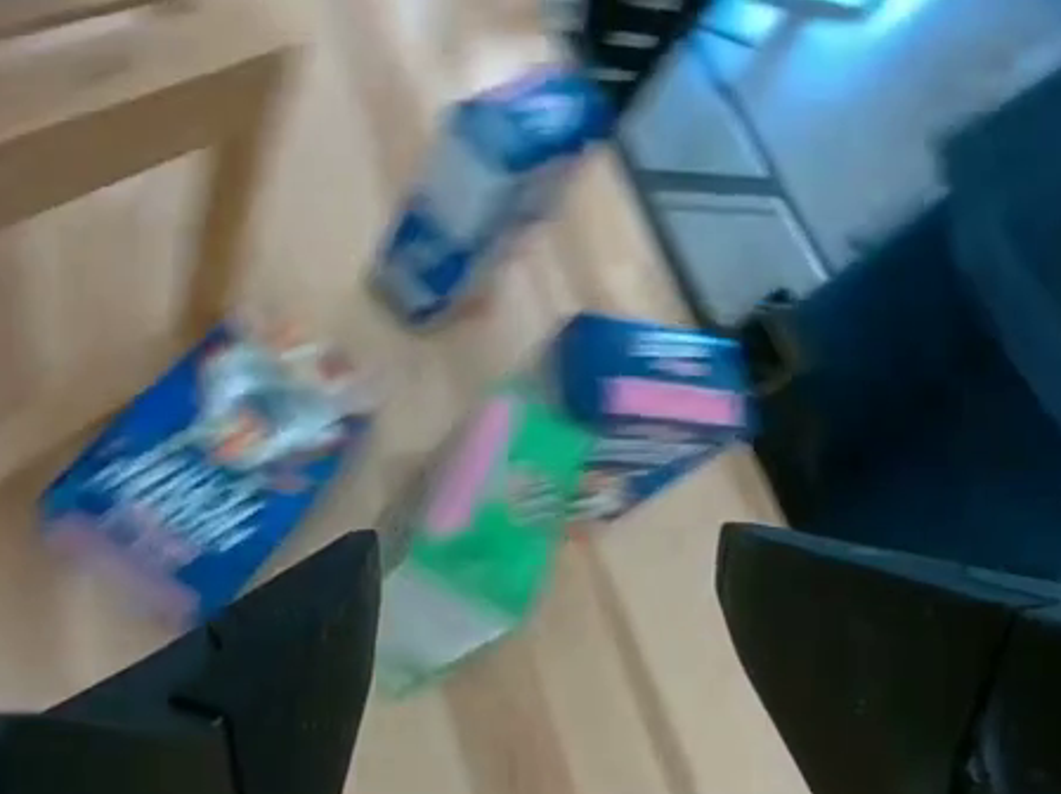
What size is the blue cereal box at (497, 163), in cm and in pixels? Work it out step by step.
Physical span: about 14.2 cm
Edge pixels: (388, 303), (570, 71)
Span in the image = sqrt((570 - 388)^2 + (303 - 71)^2) = 295 px
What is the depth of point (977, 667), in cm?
6.1
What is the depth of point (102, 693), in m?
0.063
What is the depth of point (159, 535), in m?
0.260
